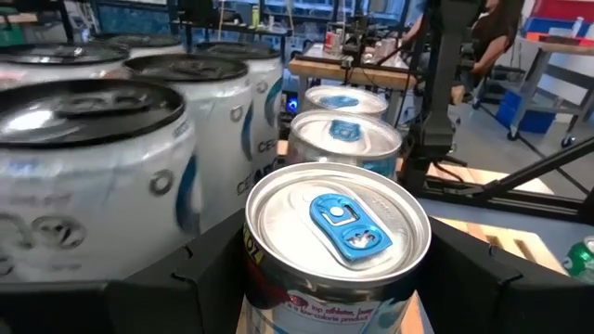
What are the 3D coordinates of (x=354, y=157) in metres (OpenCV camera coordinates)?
(0.022, -0.005, 0.123)

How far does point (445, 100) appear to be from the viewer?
60.6cm

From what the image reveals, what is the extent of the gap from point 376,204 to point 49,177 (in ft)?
0.260

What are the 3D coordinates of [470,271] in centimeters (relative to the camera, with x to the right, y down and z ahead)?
(3.9, 2.3, 6.9)

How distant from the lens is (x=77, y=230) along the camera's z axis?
0.071m

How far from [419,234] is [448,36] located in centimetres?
62.6

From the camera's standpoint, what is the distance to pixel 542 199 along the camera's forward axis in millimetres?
632

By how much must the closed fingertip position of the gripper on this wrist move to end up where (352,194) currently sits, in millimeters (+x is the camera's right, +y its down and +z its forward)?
(5, -12, -22)

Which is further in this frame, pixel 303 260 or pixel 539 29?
pixel 539 29

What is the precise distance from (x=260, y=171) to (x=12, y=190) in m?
0.121

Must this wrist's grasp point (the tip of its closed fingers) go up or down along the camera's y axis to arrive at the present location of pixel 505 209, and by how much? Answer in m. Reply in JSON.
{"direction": "down", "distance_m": 0.064}

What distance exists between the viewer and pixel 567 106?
3241 millimetres

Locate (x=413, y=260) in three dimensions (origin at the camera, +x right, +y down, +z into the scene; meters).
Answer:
(0.027, 0.022, 0.072)

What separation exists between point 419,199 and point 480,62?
1961mm

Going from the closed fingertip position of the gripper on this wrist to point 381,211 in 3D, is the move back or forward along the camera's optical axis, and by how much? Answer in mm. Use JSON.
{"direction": "back", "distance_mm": 26}

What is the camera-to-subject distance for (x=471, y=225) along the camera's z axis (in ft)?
1.008

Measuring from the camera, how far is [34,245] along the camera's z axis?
7.0cm

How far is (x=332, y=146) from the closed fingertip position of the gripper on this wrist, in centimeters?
3.4

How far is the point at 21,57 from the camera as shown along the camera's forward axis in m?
0.138

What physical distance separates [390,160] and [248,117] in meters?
0.070

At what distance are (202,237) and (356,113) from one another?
104 millimetres

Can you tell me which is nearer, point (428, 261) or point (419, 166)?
point (428, 261)

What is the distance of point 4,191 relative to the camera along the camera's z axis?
0.208 ft

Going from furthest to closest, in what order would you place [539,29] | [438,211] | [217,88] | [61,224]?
[539,29] > [438,211] > [217,88] > [61,224]

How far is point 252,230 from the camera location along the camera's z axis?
0.075 m

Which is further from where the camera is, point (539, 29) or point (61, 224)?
point (539, 29)

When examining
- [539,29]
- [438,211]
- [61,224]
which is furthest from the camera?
[539,29]
